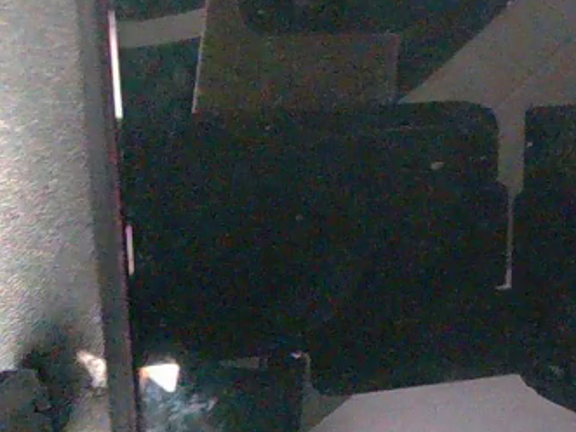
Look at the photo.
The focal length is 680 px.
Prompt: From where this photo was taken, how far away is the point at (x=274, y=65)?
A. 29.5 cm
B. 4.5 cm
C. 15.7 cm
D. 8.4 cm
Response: D

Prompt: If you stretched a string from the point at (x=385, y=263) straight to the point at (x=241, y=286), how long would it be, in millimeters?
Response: 20 mm

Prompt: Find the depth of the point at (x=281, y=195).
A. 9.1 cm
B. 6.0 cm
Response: A

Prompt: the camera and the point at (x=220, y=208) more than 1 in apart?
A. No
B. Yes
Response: B

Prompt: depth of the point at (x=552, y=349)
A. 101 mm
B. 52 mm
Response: A

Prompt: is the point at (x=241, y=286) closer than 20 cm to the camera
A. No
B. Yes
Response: B

